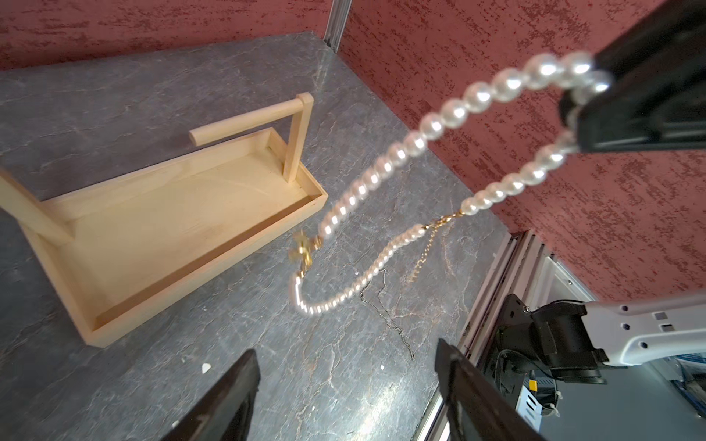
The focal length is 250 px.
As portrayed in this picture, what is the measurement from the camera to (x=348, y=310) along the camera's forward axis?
0.359 m

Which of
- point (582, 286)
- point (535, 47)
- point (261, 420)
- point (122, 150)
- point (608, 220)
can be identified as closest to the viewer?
point (261, 420)

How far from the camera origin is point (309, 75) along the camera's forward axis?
1.921 ft

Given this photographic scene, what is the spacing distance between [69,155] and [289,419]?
0.412 metres

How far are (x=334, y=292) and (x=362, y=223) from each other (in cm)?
12.9

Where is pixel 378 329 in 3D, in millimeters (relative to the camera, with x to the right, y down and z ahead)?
(42, 151, 361)

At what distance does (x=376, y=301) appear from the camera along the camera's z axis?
0.383 meters

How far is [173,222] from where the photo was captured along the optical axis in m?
0.325

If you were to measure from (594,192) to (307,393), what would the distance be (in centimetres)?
63.4

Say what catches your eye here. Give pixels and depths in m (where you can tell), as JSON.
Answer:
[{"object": "jewelry display stand", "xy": [172, 228], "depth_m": 0.322}, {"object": "necklace", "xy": [397, 156]}]

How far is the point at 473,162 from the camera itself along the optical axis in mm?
634

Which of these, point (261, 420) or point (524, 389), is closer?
point (261, 420)

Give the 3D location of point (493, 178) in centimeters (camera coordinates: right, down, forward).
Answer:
(35.7, -9.5, 61.7)

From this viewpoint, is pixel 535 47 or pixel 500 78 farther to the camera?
pixel 535 47

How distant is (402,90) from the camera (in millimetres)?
674

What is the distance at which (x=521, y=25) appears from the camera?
0.462m

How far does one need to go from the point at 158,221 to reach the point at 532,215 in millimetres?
744

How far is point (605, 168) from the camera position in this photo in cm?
47.5
